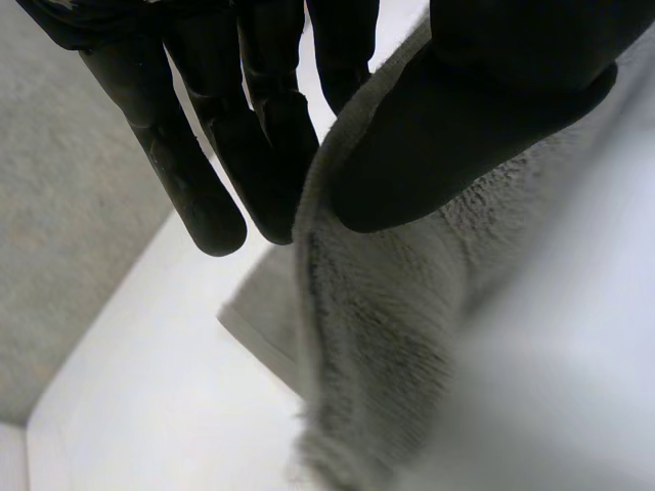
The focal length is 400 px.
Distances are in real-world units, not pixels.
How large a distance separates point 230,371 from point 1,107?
51.7cm

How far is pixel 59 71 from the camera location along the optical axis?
0.588m

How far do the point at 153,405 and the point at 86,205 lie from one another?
1.250 ft

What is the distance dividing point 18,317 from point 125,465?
14.31 inches

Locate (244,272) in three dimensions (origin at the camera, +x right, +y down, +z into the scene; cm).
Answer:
(-9.2, 2.6, 44.1)

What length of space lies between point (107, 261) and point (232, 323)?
0.389m

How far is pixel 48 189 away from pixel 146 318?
264mm

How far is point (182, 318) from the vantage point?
47.4 cm

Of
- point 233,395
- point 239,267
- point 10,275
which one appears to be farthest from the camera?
point 10,275

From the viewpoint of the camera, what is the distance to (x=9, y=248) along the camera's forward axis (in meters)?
0.585

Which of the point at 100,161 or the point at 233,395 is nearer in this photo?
the point at 233,395

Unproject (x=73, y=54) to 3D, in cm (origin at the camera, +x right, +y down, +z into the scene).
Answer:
(-38.2, -29.1, 59.6)

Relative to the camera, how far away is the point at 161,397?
0.414m

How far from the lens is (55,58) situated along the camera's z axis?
0.584 m

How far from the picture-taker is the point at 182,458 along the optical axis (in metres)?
0.340

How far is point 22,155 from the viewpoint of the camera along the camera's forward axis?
57.7cm

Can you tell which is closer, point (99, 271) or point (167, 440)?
point (167, 440)

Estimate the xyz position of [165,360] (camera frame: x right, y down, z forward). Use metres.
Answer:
(-0.183, 0.125, 0.447)

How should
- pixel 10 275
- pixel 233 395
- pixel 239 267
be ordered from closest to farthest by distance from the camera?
pixel 233 395
pixel 239 267
pixel 10 275

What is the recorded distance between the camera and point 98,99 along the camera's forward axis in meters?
0.624

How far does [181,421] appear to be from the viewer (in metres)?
0.368

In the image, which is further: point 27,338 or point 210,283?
point 27,338

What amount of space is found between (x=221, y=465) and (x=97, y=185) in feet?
1.703
